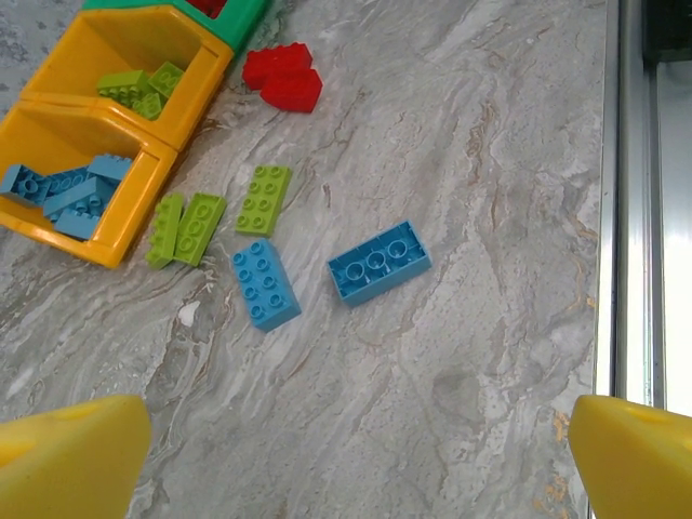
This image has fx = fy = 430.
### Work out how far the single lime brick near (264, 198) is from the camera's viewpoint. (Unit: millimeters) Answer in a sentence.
The distance between the lens and the single lime brick near (264, 198) is 350 mm.

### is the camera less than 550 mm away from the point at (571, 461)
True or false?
true

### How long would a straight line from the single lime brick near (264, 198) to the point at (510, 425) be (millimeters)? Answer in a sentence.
Taking depth into account, the single lime brick near (264, 198) and the point at (510, 425) are 244 mm apart.

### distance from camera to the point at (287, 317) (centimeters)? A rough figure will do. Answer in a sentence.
The point at (287, 317) appears at a camera distance of 31 cm.

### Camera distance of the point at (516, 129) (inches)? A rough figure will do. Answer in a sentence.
The point at (516, 129) lies at roughly 12 in from the camera.

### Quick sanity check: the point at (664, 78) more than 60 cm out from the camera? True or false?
false

